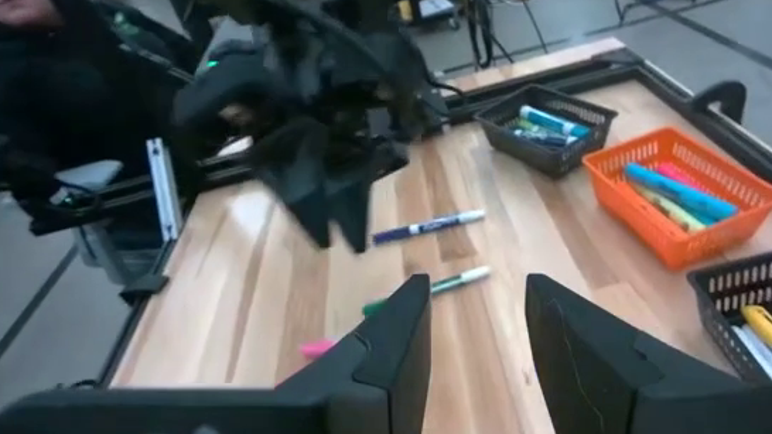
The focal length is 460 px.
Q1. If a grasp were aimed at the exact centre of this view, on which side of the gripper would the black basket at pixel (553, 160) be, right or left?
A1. Right.

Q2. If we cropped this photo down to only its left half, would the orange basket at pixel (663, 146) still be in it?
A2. No.

